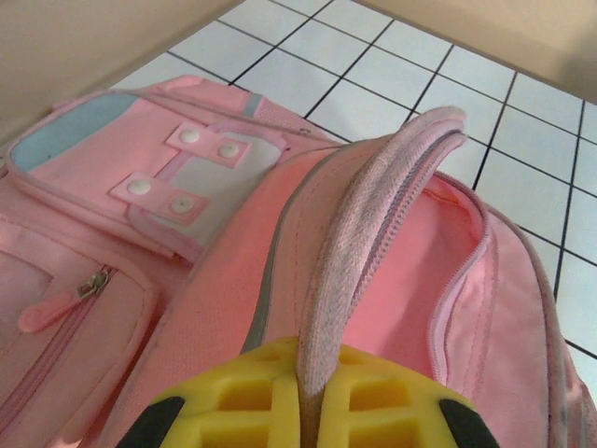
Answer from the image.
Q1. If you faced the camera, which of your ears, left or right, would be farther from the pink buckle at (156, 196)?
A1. Left.

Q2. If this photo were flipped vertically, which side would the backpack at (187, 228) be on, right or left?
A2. Left.

